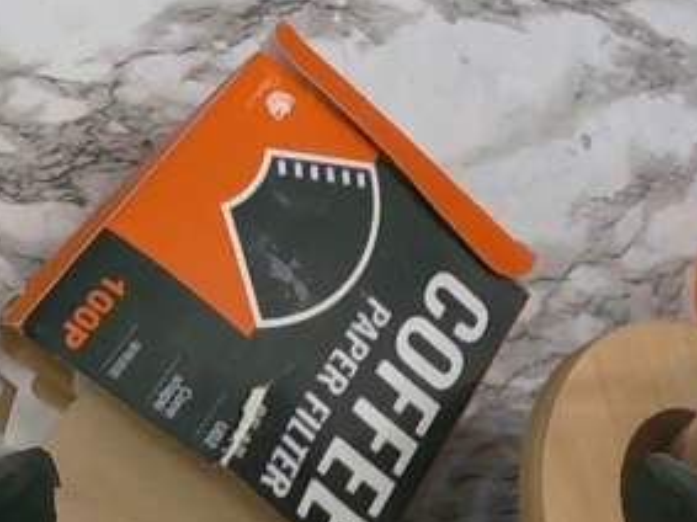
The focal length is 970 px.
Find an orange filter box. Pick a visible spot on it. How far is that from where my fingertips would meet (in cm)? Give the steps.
Where the fingertips would meet: pixel (338, 474), depth: about 14.9 cm
Orange filter box: pixel (289, 291), depth: about 31.2 cm
Ahead = object depth - fingertip depth = 31.2 - 14.9 = 16.3 cm
Right of the fingertips: about -2.3 cm
Down from the fingertips: about -3.8 cm
Distance = sqrt(ahead^2 + right^2 + down^2) = sqrt(16.3^2 + (-2.3)^2 + (-3.8)^2) = 16.9 cm
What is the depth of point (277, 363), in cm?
30.5
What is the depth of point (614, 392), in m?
0.30
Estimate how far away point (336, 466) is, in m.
0.31
